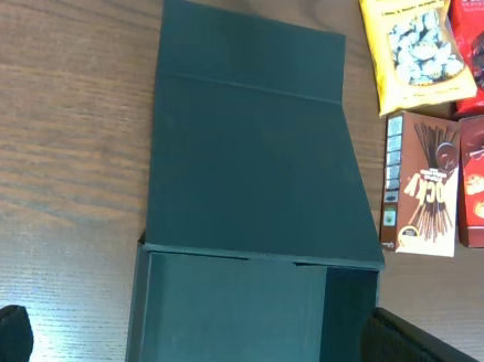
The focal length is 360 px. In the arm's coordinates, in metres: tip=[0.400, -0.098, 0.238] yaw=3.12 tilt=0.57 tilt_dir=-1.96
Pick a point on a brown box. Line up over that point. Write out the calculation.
Brown box: at (419, 203)
Spot straight below the gripper: (131, 253)
Offset right in the picture ≈ 0.292 m
Offset up in the picture ≈ 0.051 m
Picture right, in the arm's axes = (cos(yaw), sin(yaw)) = (cos(3.12), sin(3.12)) = (-1.000, 0.022)
Picture up, in the arm's axes = (-sin(yaw), cos(yaw)) = (-0.022, -1.000)
Move = offset right × picture right + offset up × picture up = 0.292 × (-1.000, 0.022) + 0.051 × (-0.022, -1.000) = (-0.293, -0.045) m
Goal = tip + move = (0.400, -0.098) + (-0.293, -0.045) = (0.107, -0.143) m
Distance to move = √((-0.293)² + (-0.045)²) = 0.296 m
Lined up to begin with (within 0.02 m)? 0.296 ≥ 0.02, so no
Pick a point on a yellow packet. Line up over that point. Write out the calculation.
Yellow packet: at (422, 71)
Spot straight below the gripper: (131, 253)
Offset right in the picture ≈ 0.301 m
Offset up in the picture ≈ 0.195 m
Picture right, in the arm's axes = (cos(yaw), sin(yaw)) = (cos(3.12), sin(3.12)) = (-1.000, 0.022)
Picture up, in the arm's axes = (-sin(yaw), cos(yaw)) = (-0.022, -1.000)
Move = offset right × picture right + offset up × picture up = 0.301 × (-1.000, 0.022) + 0.195 × (-0.022, -1.000) = (-0.305, -0.188) m
Goal = tip + move = (0.400, -0.098) + (-0.305, -0.188) = (0.095, -0.286) m
Distance to move = √((-0.305)² + (-0.188)²) = 0.358 m
Lined up to begin with (within 0.02 m)? 0.358 ≥ 0.02, so no
